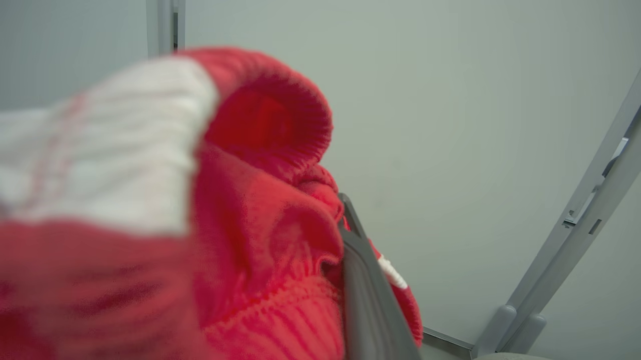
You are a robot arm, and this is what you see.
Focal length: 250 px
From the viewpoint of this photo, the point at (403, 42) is 48.2 cm away.
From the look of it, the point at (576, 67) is 41.0 cm from the camera.
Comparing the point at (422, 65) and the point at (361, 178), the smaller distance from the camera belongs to the point at (422, 65).
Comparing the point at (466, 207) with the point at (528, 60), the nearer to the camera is the point at (528, 60).
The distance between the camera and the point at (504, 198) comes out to 50.8 cm.
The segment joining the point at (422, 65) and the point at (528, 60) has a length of 18.3 cm.
